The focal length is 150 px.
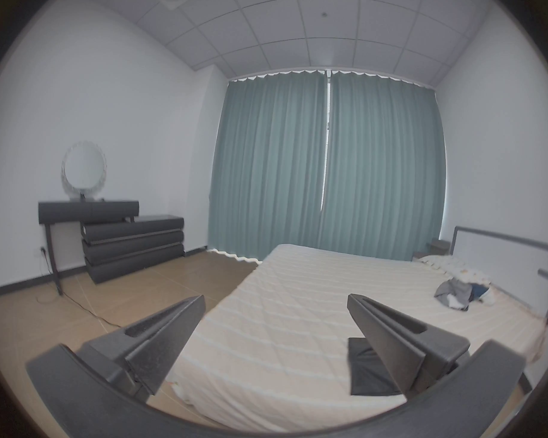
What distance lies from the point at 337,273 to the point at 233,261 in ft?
4.936

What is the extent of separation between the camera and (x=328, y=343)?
391 millimetres

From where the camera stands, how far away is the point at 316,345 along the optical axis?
1.256 feet

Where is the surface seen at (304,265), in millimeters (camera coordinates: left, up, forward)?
(-216, -337, 1081)

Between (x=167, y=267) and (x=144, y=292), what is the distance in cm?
55.2

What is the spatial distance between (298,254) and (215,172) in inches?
69.79

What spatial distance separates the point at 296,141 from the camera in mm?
1889

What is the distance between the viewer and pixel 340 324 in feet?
1.581

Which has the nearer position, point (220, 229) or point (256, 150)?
point (256, 150)

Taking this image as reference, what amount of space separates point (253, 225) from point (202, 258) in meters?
0.849

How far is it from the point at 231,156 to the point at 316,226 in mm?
1568

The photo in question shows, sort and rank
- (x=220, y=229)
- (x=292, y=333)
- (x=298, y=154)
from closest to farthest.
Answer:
(x=292, y=333) → (x=298, y=154) → (x=220, y=229)

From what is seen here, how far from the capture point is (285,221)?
1.999 m

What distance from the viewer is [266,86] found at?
1.942 meters

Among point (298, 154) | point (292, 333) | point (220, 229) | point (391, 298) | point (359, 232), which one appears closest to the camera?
point (292, 333)

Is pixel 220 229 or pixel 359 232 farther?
pixel 220 229

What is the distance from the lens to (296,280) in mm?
828

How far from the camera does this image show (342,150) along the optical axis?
5.691ft

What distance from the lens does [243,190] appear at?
214.1 centimetres

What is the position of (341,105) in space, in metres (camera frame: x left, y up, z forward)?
(-0.890, 1.506, 1.673)

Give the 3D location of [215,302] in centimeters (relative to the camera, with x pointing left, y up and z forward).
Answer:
(48.3, -68.5, 112.9)

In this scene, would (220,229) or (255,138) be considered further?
(220,229)

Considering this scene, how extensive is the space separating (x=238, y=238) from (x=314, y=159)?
1.492 meters
